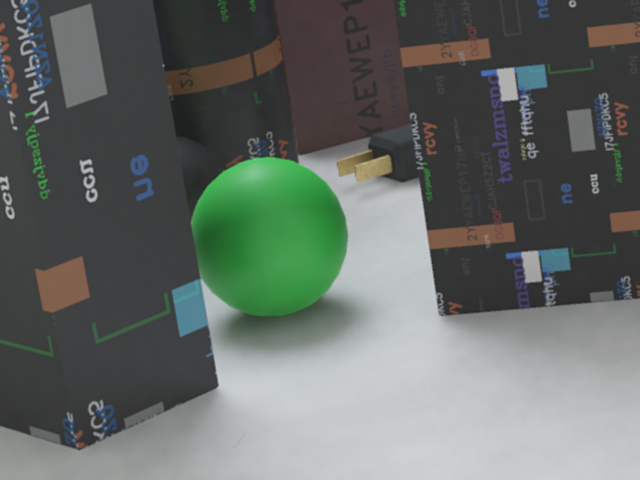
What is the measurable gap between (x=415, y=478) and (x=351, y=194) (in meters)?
0.282

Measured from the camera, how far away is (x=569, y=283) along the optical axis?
829 millimetres

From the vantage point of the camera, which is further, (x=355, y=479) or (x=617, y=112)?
(x=617, y=112)

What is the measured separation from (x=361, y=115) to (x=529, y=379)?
299 millimetres

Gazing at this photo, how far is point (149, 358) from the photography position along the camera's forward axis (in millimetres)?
787

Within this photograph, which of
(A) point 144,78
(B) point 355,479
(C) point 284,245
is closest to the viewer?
(B) point 355,479

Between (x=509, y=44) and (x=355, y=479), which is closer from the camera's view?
(x=355, y=479)

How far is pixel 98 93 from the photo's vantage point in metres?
0.761

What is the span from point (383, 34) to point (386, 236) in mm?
147

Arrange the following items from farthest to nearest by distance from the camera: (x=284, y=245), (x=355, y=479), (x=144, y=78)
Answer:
(x=284, y=245) → (x=144, y=78) → (x=355, y=479)

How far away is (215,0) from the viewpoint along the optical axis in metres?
0.960

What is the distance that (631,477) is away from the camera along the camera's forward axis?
2.279 ft

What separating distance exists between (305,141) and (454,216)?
8.96 inches

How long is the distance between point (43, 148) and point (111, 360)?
2.74 inches

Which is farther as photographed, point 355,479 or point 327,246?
point 327,246

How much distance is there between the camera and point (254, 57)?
0.975m

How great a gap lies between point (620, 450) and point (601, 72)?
0.142m

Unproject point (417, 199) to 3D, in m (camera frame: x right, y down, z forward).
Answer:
(0.036, -0.015, 0.967)

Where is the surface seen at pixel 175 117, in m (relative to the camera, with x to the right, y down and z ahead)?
(-0.054, -0.045, 0.970)

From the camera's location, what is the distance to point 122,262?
2.543 ft

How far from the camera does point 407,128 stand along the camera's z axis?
3.287 ft

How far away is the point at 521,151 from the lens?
0.817 metres

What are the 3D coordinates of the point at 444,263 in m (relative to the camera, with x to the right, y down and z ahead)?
(0.040, 0.007, 0.833)
